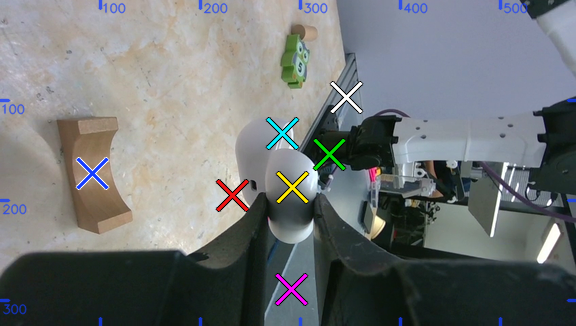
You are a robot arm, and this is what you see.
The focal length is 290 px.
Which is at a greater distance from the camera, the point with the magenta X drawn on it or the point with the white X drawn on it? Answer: the point with the white X drawn on it
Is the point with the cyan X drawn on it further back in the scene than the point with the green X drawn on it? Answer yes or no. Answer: no
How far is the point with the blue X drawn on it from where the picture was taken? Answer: 20.0 centimetres
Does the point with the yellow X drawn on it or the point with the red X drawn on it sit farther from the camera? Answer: the point with the red X drawn on it
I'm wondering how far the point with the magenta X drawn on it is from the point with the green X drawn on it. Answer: 25.1 centimetres
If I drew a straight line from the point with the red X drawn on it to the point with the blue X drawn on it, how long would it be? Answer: 17.3 centimetres
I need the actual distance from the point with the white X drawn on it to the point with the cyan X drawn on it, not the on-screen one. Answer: 61.4 centimetres
